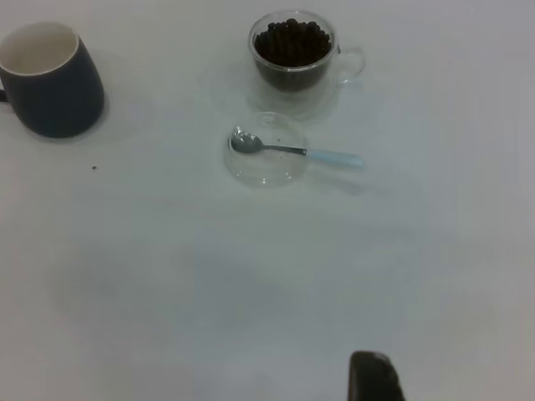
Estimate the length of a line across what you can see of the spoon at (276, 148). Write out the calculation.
True size ≈ 13.4 cm
Edge pixels: (230, 137), (359, 168)
Apparent size = √((359 - 230)² + (168 - 137)²) = 133 px
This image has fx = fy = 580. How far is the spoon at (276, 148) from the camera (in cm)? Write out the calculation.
Depth = focal length · true size / apparent size = 580 · 13.4 / 133 = 58.4 cm
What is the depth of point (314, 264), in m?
0.520
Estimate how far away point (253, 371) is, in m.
0.471
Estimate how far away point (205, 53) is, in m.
0.661
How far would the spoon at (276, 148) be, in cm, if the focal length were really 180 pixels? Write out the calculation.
Depth = focal length · true size / apparent size = 180 · 13.4 / 133 = 18.1 cm
